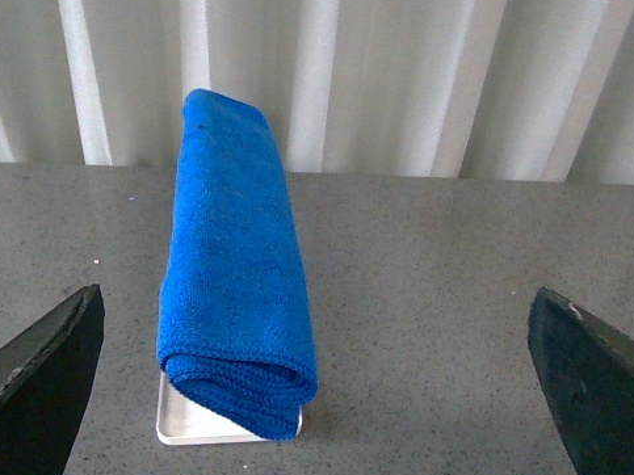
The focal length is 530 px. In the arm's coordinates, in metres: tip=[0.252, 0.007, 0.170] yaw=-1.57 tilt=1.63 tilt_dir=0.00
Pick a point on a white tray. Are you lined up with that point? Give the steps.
White tray: at (179, 424)
Spot straight below the gripper: below the picture
Error right in the picture ≈ -0.063 m
Error up in the picture ≈ 0.191 m
Picture right, in the arm's axes = (cos(yaw), sin(yaw)) = (cos(-1.57), sin(-1.57)) = (0.001, -1.000)
Picture up, in the arm's axes = (-sin(yaw), cos(yaw)) = (1.000, 0.001)
Move = error right × picture right + error up × picture up = -0.063 × (0.001, -1.000) + 0.191 × (1.000, 0.001) = (0.191, 0.063) m
Goal = tip + move = (0.252, 0.007) + (0.191, 0.063) = (0.443, 0.070) m
Distance to move = √(0.191² + 0.063²) = 0.201 m
Lined up (within 0.02 m)? 0.201 ≥ 0.02, so no
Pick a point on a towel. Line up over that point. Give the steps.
Towel: at (235, 256)
Spot straight below the gripper: below the picture
Error right in the picture ≈ -0.023 m
Error up in the picture ≈ 0.212 m
Picture right, in the arm's axes = (cos(yaw), sin(yaw)) = (cos(-1.57), sin(-1.57)) = (0.001, -1.000)
Picture up, in the arm's axes = (-sin(yaw), cos(yaw)) = (1.000, 0.001)
Move = error right × picture right + error up × picture up = -0.023 × (0.001, -1.000) + 0.212 × (1.000, 0.001) = (0.212, 0.023) m
Goal = tip + move = (0.252, 0.007) + (0.212, 0.023) = (0.464, 0.030) m
Distance to move = √(0.212² + 0.023²) = 0.213 m
Lined up to begin with (within 0.02 m)? 0.213 ≥ 0.02, so no
